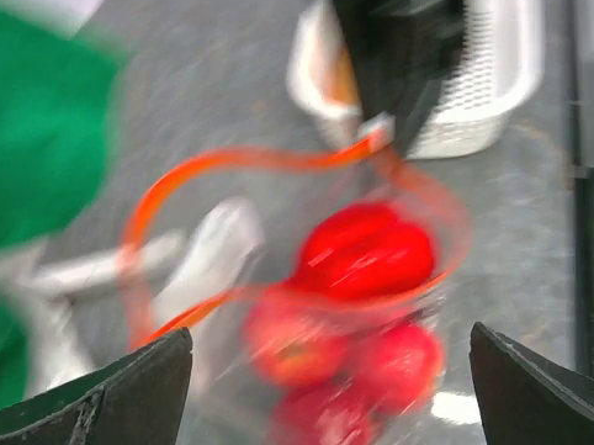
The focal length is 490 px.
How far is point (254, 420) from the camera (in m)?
0.422
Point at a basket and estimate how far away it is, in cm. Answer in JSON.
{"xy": [502, 68], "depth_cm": 56.1}
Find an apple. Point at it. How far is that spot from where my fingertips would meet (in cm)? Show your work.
Where the fingertips would meet: at (329, 339), depth ≈ 14.9 cm
Apple: at (397, 363), depth ≈ 34.2 cm
Forward = object depth − fingertip depth = 34.2 − 14.9 = 19.3 cm
Right of the fingertips ≈ 4.6 cm
Down from the fingertips ≈ 4.1 cm
Distance = √(forward² + right² + down²) = √(19.3² + 4.6² + 4.1²) = 20.3 cm
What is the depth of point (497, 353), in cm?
12.7
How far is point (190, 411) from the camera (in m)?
0.433
